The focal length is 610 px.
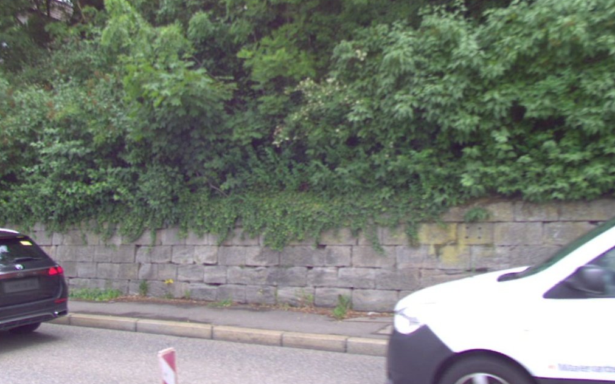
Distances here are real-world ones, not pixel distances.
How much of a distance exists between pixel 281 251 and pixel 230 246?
93 cm

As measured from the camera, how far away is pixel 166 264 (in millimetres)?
9931

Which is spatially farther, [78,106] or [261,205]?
[78,106]

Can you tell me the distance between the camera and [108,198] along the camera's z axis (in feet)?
34.4

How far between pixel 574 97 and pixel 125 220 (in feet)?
23.1

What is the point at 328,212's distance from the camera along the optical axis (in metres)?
8.77

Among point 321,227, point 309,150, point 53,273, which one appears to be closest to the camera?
point 53,273

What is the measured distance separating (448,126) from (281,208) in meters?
2.58

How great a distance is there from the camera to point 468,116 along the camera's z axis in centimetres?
763

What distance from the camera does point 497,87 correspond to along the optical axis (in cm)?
769

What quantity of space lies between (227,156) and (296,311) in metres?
2.70

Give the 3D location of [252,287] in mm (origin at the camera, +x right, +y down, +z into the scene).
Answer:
(-847, 1427, 9199)

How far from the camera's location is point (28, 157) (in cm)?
1105

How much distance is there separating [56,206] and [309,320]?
232 inches

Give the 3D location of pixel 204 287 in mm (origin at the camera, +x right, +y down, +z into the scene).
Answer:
(-1654, 1497, 9554)

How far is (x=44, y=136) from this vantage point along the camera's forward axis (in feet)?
35.2

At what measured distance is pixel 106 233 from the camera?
10499 millimetres

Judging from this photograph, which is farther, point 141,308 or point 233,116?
point 233,116

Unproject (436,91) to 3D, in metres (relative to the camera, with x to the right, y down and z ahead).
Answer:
(1.57, -1.20, 7.83)

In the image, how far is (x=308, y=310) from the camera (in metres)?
8.57

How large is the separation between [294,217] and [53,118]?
4.64 meters

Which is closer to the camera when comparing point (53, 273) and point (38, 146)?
point (53, 273)

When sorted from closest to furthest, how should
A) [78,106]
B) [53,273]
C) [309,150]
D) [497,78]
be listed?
[53,273]
[497,78]
[309,150]
[78,106]
